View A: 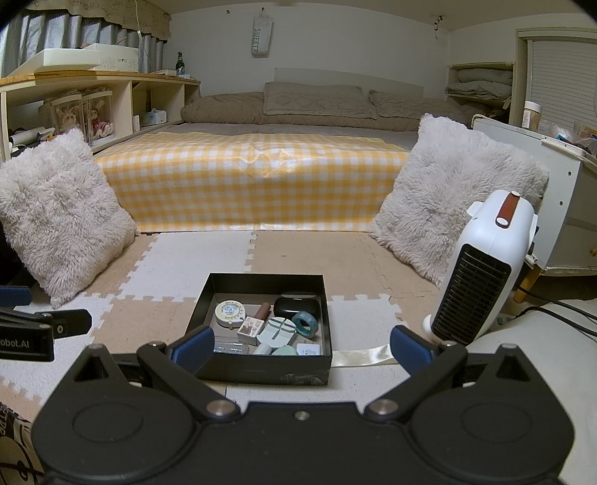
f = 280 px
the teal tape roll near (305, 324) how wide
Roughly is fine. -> 44 mm
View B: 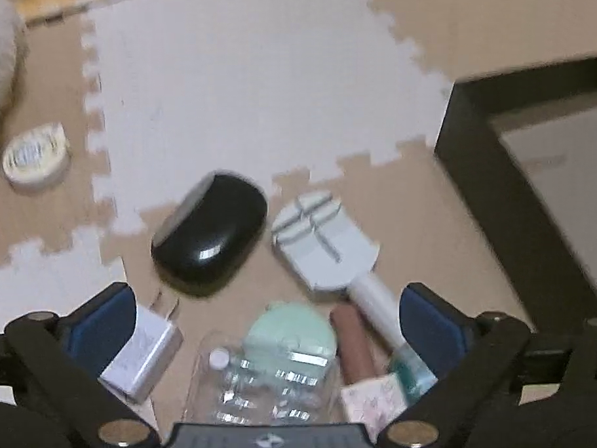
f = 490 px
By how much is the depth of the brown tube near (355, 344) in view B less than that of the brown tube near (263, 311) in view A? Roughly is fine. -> 215 mm
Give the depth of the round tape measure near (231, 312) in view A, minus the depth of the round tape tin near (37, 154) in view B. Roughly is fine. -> 117 mm
